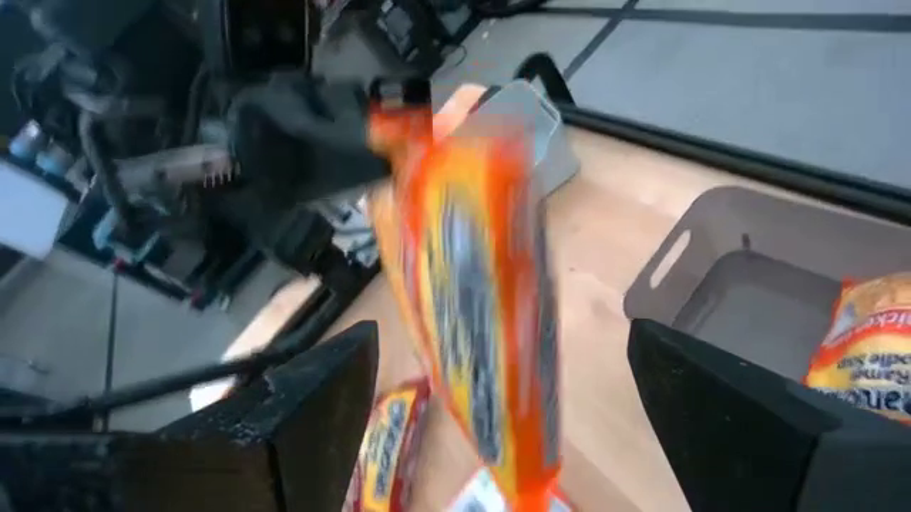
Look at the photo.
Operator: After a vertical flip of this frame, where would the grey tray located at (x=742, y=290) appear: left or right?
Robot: Right
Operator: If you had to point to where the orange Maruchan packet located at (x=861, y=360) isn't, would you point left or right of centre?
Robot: Left
